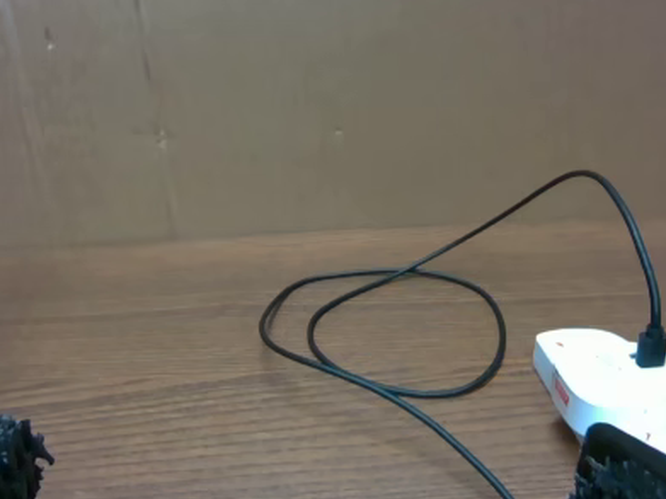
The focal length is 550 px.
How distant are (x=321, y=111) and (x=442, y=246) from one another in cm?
19.0

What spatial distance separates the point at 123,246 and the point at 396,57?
372mm

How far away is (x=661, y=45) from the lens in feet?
1.813

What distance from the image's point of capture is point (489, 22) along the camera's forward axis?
1.782 ft

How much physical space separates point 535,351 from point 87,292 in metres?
0.417

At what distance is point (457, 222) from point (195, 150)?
0.995 ft

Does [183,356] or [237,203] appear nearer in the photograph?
[183,356]

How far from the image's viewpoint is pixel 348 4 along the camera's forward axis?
0.535 m

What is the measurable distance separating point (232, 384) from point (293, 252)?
0.714ft

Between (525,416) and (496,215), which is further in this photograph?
(496,215)

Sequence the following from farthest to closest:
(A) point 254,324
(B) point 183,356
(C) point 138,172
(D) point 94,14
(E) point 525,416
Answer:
(C) point 138,172
(D) point 94,14
(A) point 254,324
(B) point 183,356
(E) point 525,416

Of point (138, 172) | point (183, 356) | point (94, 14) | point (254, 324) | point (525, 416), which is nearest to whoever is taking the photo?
point (525, 416)

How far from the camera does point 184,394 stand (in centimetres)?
39.5

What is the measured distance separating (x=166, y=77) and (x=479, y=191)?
14.06 inches

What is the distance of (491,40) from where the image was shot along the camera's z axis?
0.550 metres

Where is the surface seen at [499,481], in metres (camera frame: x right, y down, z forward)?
(0.094, 0.131, 0.315)

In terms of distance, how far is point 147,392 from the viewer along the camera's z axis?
0.399 m

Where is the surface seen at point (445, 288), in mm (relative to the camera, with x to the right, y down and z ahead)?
(103, 36, 512)

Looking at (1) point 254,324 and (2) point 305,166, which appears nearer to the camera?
(1) point 254,324

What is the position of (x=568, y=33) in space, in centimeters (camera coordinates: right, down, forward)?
(23.0, -21.3, 54.8)

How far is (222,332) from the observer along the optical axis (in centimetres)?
46.4

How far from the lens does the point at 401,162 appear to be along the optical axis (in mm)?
603

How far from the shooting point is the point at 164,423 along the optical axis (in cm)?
36.9
